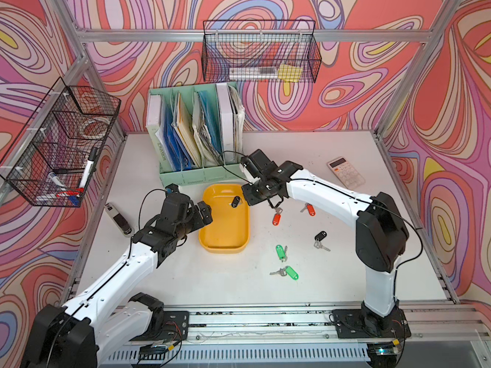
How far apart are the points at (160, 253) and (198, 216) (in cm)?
18.9
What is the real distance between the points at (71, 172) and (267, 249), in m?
0.635
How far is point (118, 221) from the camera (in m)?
0.903
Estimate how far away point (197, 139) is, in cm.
95.4
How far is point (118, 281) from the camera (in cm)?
48.7
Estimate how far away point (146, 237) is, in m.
0.594
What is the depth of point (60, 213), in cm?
85.5
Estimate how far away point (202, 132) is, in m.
0.923
